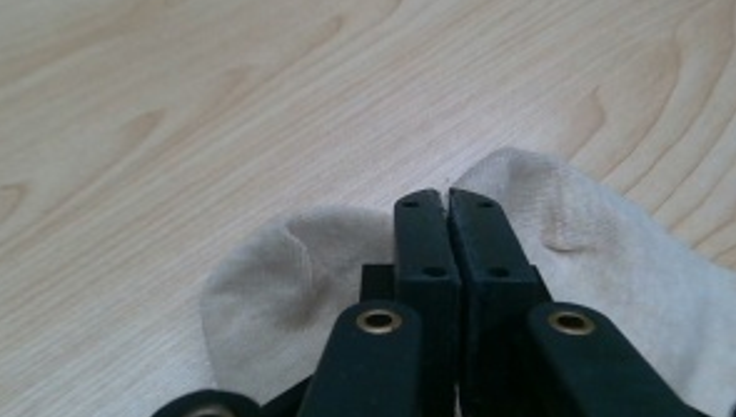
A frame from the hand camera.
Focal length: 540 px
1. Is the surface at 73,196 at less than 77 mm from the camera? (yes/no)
no
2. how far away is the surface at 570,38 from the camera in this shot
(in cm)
22.3 cm
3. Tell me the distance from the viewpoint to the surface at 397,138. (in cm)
19.4 cm
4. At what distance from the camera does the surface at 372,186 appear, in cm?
18.3 cm
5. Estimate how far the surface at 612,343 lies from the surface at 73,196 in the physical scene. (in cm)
17.4 cm
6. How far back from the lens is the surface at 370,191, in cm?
18.2 cm
